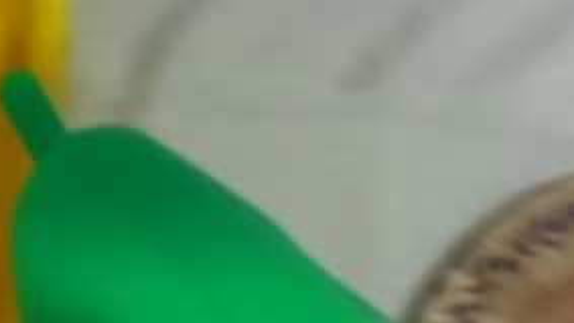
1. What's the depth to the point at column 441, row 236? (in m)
0.419 m
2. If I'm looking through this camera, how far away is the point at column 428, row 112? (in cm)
43.2 cm
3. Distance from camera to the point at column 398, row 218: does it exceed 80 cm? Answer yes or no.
no
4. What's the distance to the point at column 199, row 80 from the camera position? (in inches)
16.5 in
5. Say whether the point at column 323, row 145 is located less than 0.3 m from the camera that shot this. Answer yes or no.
no
